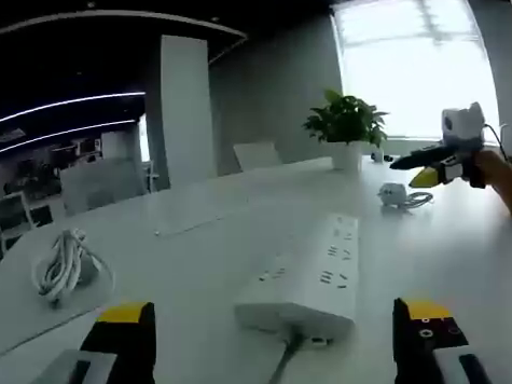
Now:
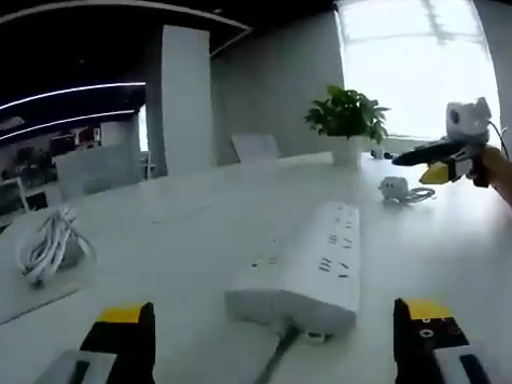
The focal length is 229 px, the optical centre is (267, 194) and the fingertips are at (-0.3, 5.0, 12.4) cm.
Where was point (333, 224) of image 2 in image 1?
[333, 235]
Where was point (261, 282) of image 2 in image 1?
[267, 295]
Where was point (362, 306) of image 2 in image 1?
[360, 314]
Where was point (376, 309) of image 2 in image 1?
[375, 313]
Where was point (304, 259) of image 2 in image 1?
[306, 271]
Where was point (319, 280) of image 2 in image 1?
[320, 292]
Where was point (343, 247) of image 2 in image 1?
[342, 259]
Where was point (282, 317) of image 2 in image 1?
[288, 325]
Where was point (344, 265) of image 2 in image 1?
[343, 277]
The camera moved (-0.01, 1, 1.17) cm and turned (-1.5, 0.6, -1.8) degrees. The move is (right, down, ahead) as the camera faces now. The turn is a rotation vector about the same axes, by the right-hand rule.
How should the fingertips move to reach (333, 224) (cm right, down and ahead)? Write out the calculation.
In image 1: (333, 235)
Lens distortion: small
With the camera's turn undone = (333, 235) rotated by (1.5, -0.6, 1.8) degrees = (329, 231)
Shift in y = 231 - 224 = 7 px, too small to triangulate
Depth ≈ 22.8 cm
Right of the camera ≈ 6.9 cm
Down from the camera ≈ 3.1 cm
Offset = (right, down, depth) - fingertips = (6.9, 3.1, 22.8) - (-0.3, 5.0, 12.4) = (7.2, -1.9, 10.4) cm
Would closing now pinch that exact spot? no
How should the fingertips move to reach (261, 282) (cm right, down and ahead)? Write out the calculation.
In image 1: (267, 295)
Lens distortion: small
With the camera's turn undone = (267, 295) rotated by (1.5, -0.6, 1.8) degrees = (262, 288)
Shift in y = 288 - 282 = 6 px, too small to triangulate
Depth ≈ 14.0 cm
Right of the camera ≈ -0.4 cm
Down from the camera ≈ 5.6 cm
Offset = (right, down, depth) - fingertips = (-0.4, 5.6, 14.0) - (-0.3, 5.0, 12.4) = (-0.1, 0.6, 1.6) cm
Would closing now pinch that exact spot? no
